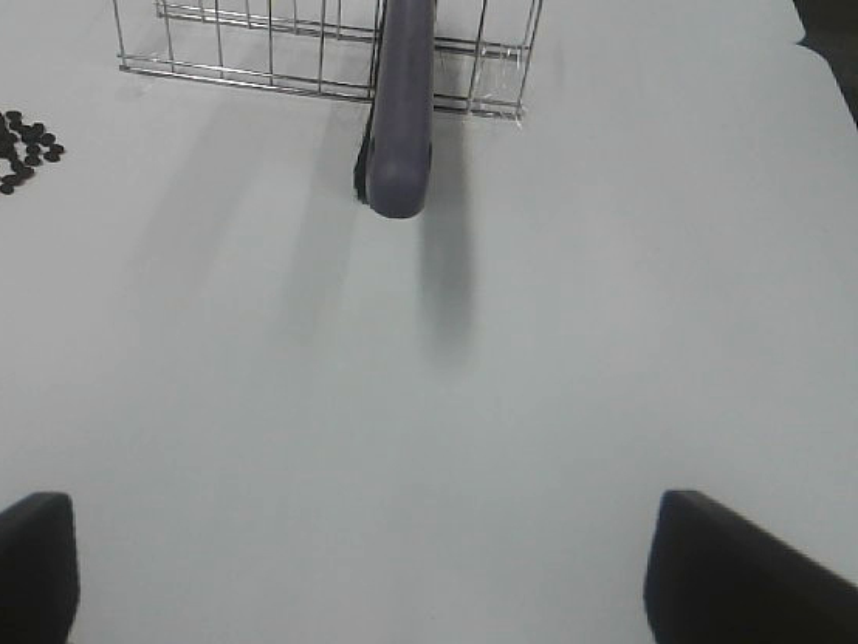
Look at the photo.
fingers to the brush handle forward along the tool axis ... 25.2 cm
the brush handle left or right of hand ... right
